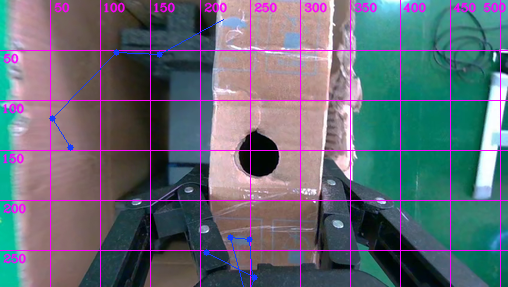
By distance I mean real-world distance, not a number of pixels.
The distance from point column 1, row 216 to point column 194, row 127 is 35 cm.
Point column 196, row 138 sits 48 cm from the camera.
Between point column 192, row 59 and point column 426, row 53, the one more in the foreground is point column 192, row 59.
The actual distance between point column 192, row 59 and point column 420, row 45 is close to 43 cm.
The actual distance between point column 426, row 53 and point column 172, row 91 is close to 48 cm.
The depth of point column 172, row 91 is 47 cm.
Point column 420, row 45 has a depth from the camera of 49 cm.
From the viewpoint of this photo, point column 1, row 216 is 43 cm away.
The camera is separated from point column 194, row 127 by 48 cm.
